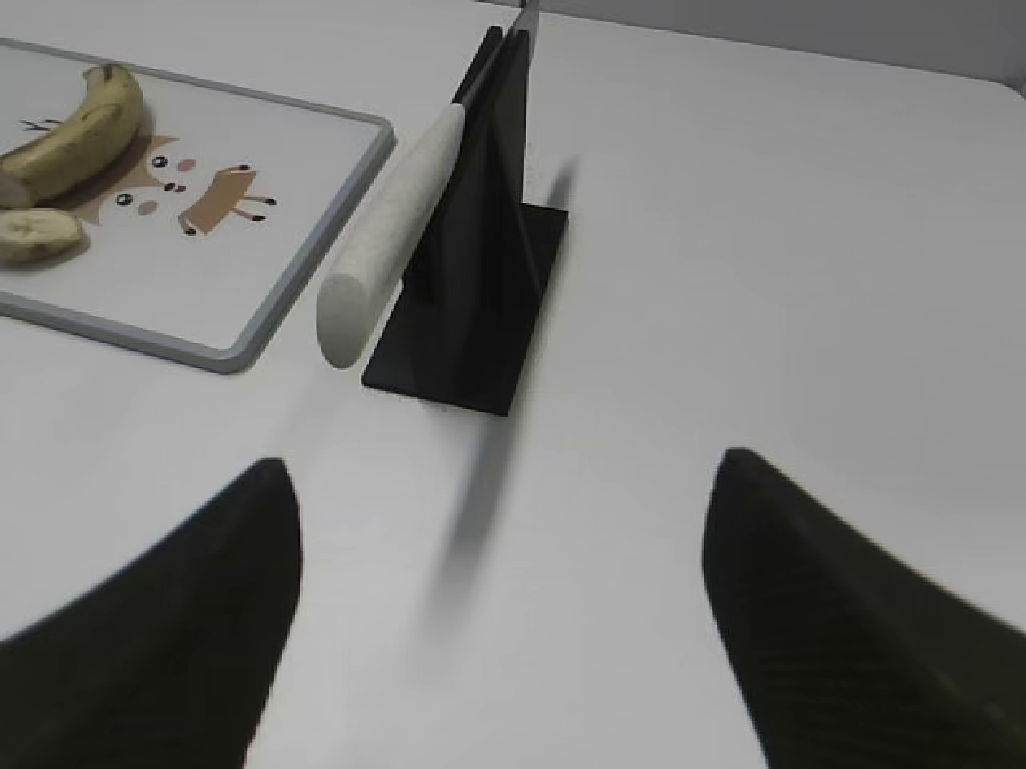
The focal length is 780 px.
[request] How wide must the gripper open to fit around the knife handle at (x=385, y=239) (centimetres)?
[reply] 2.3 centimetres
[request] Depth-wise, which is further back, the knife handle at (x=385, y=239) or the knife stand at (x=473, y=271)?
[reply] the knife stand
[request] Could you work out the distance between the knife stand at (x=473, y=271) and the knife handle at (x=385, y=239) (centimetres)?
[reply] 12.4 centimetres
